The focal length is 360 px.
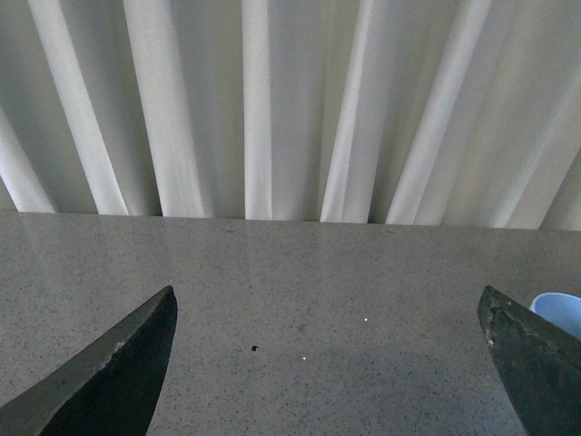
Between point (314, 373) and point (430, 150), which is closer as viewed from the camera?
point (314, 373)

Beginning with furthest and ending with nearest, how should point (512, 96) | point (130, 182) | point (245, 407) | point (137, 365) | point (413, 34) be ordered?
point (130, 182) → point (512, 96) → point (413, 34) → point (245, 407) → point (137, 365)

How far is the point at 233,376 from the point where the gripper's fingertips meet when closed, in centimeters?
33.2

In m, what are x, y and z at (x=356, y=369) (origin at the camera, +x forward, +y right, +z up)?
(0.403, 0.074, -0.163)

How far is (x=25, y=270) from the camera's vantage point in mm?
533

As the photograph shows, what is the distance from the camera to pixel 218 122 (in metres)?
0.592

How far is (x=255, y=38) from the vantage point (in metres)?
0.474

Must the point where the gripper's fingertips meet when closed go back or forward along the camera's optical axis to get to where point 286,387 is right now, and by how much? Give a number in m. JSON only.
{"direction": "forward", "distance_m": 0.280}

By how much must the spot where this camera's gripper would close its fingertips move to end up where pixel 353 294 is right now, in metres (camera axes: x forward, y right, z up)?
(0.401, 0.079, -0.078)

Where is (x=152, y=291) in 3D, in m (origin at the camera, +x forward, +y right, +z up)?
(0.502, -0.192, -0.094)

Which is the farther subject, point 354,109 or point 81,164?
point 81,164

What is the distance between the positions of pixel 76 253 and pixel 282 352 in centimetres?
37.6

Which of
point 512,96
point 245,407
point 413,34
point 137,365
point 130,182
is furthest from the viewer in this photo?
point 130,182

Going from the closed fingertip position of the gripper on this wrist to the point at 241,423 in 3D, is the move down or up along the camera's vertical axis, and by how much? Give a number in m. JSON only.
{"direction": "down", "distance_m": 0.173}

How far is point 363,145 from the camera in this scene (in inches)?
22.21

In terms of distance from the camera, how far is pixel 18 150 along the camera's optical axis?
596 millimetres

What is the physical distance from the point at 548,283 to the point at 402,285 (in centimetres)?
22.2

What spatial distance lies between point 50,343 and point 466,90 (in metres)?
0.635

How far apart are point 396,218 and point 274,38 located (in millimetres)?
364

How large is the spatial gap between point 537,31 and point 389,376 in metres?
0.495

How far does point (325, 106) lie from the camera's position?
0.582 m

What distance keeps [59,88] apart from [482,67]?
0.614 m

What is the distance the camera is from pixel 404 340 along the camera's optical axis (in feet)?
1.440

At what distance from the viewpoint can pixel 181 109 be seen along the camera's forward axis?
537 millimetres

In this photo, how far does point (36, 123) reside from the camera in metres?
0.601

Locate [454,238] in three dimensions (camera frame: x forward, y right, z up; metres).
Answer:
(0.629, 0.286, -0.026)

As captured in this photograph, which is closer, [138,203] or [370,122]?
[370,122]
